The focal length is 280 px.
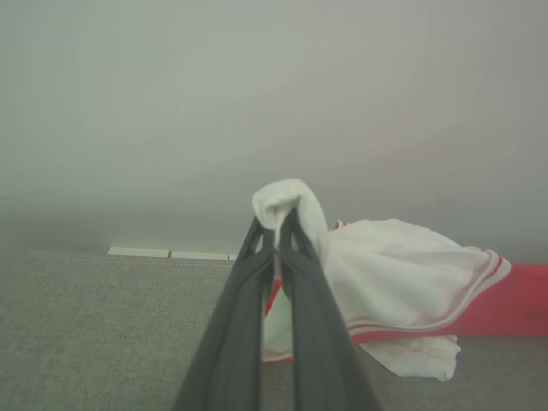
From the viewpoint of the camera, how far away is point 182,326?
19.0 centimetres

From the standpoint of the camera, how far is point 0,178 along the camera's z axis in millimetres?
366

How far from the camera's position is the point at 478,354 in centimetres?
20.1

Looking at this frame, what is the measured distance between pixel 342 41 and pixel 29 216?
45.7 centimetres

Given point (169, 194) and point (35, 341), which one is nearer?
point (35, 341)

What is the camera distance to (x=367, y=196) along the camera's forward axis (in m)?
0.38

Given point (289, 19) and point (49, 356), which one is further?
point (289, 19)

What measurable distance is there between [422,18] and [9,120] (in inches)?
17.64

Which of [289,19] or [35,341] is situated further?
[289,19]

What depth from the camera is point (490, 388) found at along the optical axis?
18.3 centimetres

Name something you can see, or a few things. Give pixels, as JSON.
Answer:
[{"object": "garment", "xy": [409, 280]}]

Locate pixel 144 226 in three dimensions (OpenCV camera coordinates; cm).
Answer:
(-18.9, 3.0, 42.1)

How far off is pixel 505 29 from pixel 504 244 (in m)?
0.35

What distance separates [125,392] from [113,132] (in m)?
0.28

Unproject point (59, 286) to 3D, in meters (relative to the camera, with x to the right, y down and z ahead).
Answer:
(-0.148, 0.056, 0.198)

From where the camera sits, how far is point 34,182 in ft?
1.22

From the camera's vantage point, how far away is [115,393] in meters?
0.16

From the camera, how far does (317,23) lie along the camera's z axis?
0.24 metres
